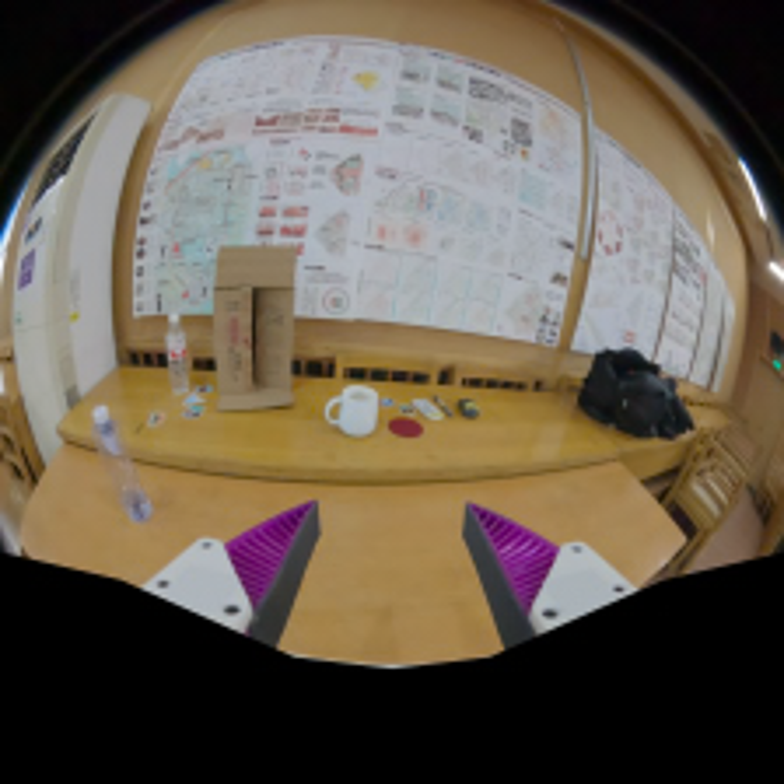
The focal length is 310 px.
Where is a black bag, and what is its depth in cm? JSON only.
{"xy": [624, 390], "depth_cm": 86.8}
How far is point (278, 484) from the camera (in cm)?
58.4
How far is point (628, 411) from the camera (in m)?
0.886
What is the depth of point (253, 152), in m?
0.654
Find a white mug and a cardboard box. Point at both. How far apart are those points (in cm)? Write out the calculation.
White mug: at (358, 418), depth ≈ 68.7 cm
Cardboard box: at (253, 288), depth ≈ 72.4 cm
Gap in the image plane ≈ 44.3 cm
Depth gap = 72.4 − 68.7 = 3.7 cm
Distance = √(gap in the image plane² + depth gap²) = √(44.3² + 3.7²) = 44.5 cm
